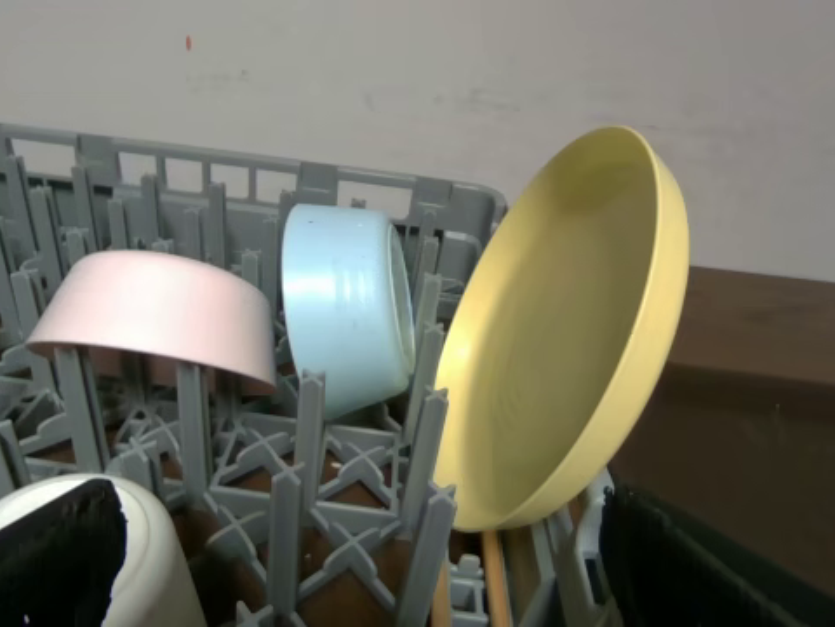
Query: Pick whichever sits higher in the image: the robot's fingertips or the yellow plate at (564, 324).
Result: the yellow plate at (564, 324)
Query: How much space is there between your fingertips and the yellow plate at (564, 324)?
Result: 20.3cm
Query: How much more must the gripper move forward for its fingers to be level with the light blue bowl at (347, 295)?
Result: 16.9cm
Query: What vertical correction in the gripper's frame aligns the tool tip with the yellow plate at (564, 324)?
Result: down: 5.1cm
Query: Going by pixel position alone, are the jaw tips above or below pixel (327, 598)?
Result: above
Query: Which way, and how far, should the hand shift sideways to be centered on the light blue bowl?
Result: left: 0.5cm
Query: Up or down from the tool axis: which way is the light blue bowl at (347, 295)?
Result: down
